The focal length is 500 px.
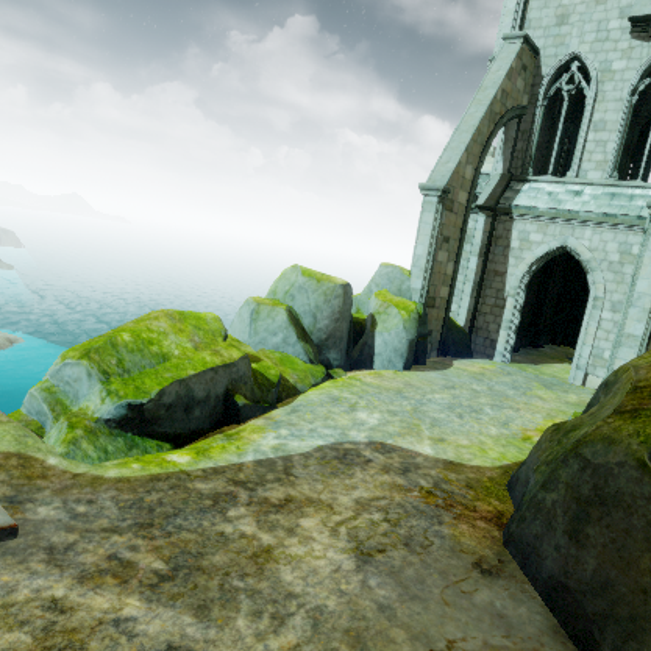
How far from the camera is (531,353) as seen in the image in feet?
75.3

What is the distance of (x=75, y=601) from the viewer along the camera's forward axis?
4393 mm

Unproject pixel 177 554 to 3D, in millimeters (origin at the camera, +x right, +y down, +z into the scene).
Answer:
(-1520, 2406, 5223)

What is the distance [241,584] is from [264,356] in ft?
25.5

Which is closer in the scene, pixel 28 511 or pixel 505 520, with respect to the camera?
pixel 28 511

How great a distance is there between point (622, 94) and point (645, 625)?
1842 cm

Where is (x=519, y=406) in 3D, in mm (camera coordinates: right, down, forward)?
(5267, 2221, 12876)

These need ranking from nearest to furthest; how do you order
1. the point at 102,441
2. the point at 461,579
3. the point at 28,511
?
the point at 461,579 → the point at 28,511 → the point at 102,441

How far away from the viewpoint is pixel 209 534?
5.63m

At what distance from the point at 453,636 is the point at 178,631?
8.08 ft

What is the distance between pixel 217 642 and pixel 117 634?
0.79 meters

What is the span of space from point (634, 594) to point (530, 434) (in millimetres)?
6634

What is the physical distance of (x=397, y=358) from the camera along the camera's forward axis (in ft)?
49.2

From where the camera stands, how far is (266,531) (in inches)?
229

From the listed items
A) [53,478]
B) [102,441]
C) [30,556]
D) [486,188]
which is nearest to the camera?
[30,556]

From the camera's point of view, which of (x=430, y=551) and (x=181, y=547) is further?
(x=430, y=551)

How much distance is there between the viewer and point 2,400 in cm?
3160

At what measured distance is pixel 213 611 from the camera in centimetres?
446

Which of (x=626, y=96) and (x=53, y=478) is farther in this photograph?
(x=626, y=96)

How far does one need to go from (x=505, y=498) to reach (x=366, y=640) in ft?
12.9

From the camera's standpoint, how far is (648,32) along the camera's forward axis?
53.8 feet

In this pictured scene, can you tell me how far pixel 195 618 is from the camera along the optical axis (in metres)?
4.34

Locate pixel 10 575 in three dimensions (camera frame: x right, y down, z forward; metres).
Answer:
(-2.76, 2.23, 4.60)
